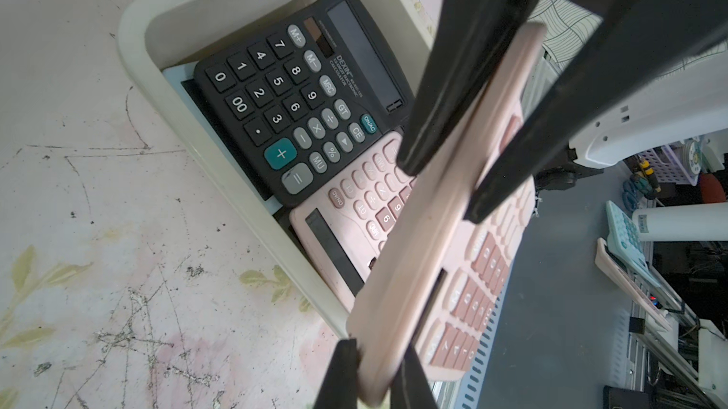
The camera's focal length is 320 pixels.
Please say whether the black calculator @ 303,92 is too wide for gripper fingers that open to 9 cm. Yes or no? yes
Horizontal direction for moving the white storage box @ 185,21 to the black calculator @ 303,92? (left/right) right
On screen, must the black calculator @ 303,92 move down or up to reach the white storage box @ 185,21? up
